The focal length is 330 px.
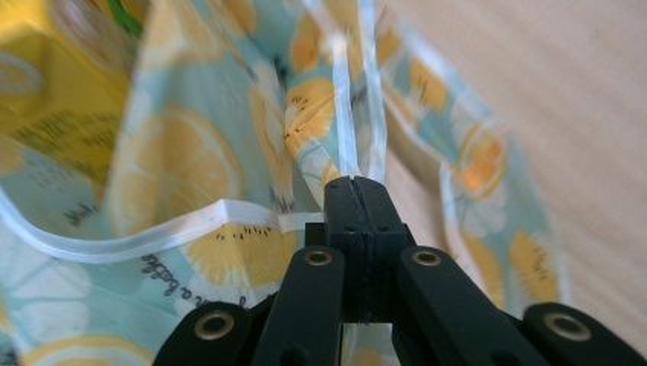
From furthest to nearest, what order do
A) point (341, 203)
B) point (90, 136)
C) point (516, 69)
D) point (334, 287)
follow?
1. point (516, 69)
2. point (90, 136)
3. point (341, 203)
4. point (334, 287)

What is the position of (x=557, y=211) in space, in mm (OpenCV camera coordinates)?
(111, 14, 156)

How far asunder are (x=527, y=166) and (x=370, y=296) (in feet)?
0.425

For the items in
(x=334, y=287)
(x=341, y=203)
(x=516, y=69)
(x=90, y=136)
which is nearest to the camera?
(x=334, y=287)

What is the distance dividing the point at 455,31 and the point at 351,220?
175 millimetres

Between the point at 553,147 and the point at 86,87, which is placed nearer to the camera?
the point at 86,87

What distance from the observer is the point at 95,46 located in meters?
0.102

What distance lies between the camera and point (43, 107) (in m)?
0.100

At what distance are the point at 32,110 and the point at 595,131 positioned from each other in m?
0.238

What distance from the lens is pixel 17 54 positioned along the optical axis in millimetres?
85

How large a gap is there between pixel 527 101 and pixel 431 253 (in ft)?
0.497

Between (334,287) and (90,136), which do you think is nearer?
(334,287)

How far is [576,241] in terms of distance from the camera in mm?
149

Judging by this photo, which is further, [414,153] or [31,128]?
[414,153]

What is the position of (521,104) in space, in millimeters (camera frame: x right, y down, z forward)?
(108, -43, 179)

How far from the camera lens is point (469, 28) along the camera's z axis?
8.02 inches

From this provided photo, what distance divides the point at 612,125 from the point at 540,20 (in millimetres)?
78

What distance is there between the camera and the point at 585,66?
0.604ft

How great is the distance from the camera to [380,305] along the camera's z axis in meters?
0.080

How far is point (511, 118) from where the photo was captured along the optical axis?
0.177 metres

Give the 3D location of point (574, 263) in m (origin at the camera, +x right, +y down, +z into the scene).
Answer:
(0.112, 0.036, 0.146)

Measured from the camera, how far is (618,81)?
17.8 centimetres

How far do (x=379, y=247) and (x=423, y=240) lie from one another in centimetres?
9.1
